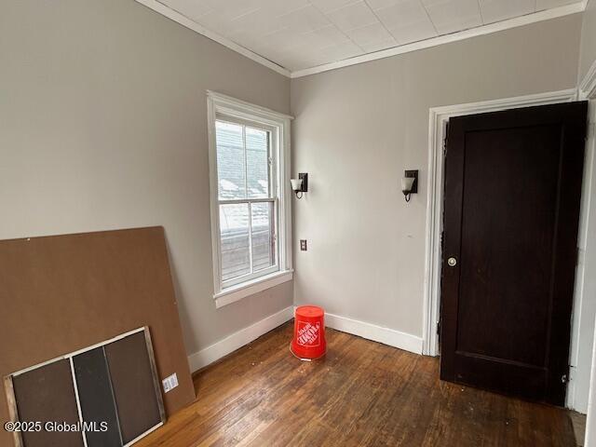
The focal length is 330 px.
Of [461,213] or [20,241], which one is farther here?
[461,213]

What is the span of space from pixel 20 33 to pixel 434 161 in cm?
273

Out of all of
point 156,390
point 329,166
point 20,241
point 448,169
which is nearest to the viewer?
point 20,241

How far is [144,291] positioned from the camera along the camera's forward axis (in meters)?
2.12

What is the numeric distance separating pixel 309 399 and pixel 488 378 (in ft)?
4.31

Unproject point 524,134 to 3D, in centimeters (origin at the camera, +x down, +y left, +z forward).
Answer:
(-59, -151, 216)

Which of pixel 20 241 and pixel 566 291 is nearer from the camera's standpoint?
pixel 20 241

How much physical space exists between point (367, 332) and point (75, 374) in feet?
7.75

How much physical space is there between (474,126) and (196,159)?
2042mm

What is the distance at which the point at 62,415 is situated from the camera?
1653mm

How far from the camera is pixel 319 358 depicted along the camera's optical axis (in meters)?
2.82

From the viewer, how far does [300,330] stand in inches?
112

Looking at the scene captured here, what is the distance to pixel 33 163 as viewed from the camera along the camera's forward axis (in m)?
1.70

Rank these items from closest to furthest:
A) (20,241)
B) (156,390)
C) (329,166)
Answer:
(20,241)
(156,390)
(329,166)

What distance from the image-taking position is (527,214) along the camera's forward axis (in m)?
2.20

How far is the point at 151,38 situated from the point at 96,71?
1.54 feet

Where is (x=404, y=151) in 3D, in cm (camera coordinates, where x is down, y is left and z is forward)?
(-62, -92, 280)

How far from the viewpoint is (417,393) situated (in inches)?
92.1

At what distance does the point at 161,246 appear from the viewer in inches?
88.7

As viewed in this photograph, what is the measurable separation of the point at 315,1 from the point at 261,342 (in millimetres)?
2791

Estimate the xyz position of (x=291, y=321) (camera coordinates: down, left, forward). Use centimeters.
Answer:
(108, 8, 359)

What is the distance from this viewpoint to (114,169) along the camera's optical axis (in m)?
2.02
